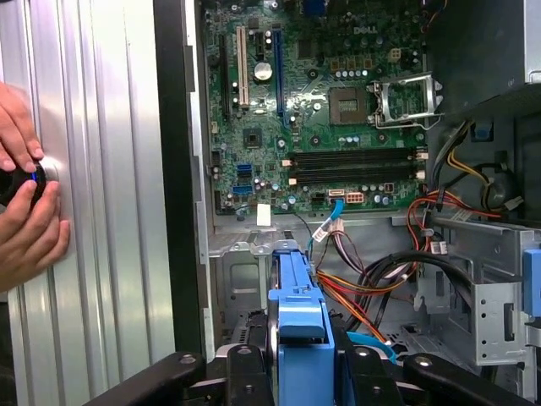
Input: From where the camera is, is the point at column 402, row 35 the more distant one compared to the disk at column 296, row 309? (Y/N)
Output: Y
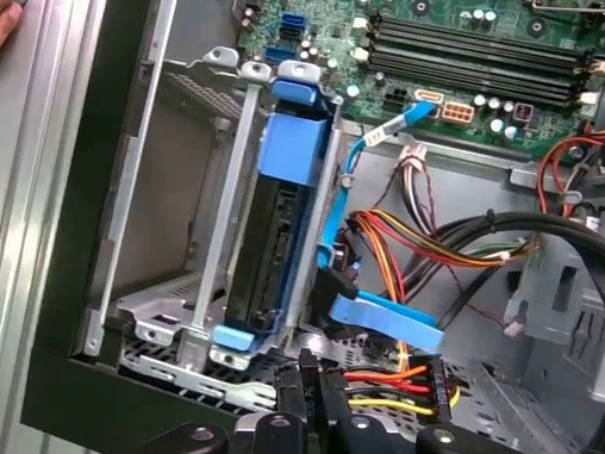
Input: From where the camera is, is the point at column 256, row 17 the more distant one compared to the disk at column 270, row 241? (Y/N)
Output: Y
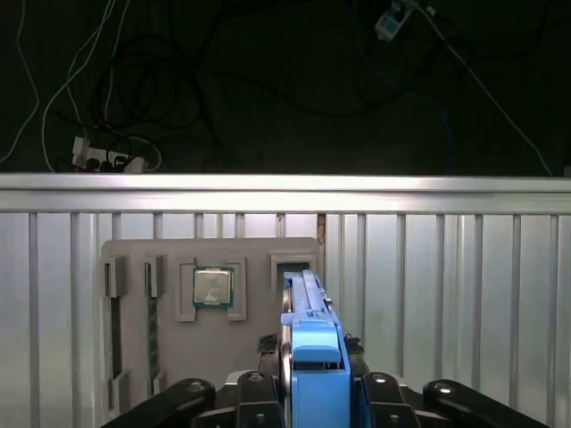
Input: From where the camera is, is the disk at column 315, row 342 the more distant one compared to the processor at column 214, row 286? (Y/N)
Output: N
